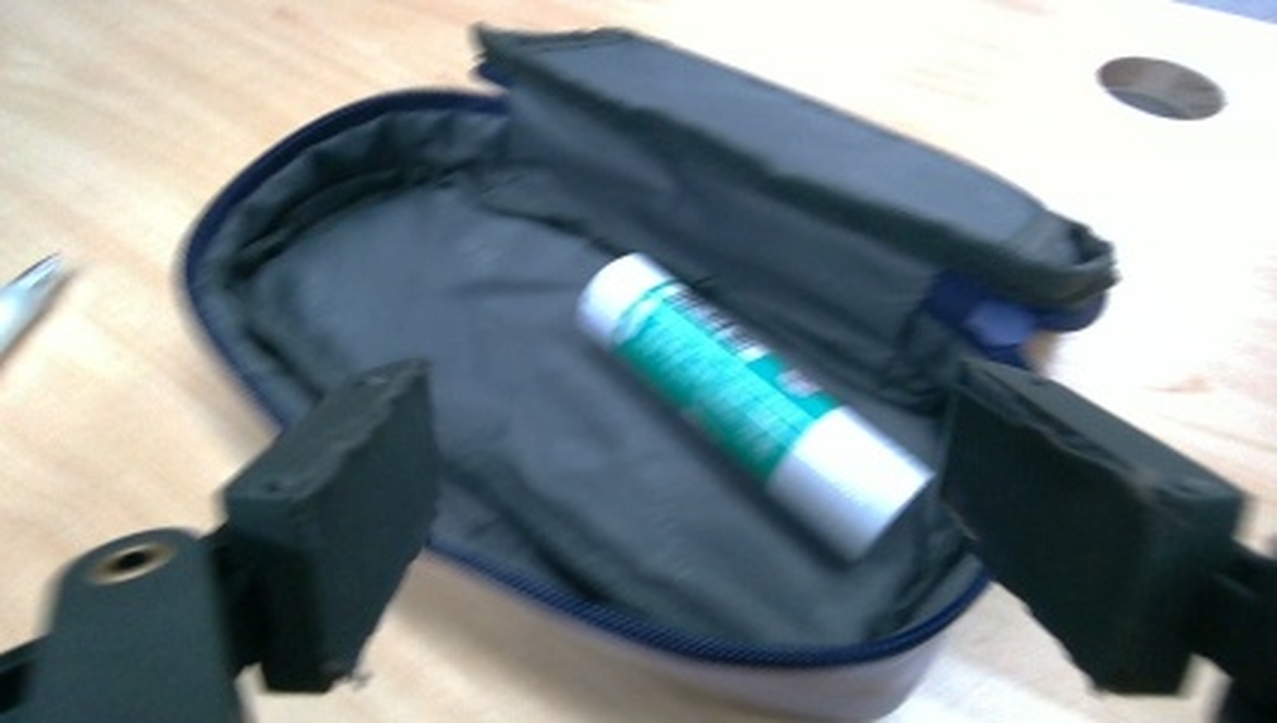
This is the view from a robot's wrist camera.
Query: Shifting my gaze from the glue stick seen at column 844, row 477 to the pen seen at column 37, row 290 in this shot, do my eyes move left or right?
Result: Left.
Query: Pushing the pen seen at column 37, row 290 in a straight line until it touches the glue stick seen at column 844, row 477: which way does the pen seen at column 37, row 290 travel in the camera's view, right or left?
Result: Right.
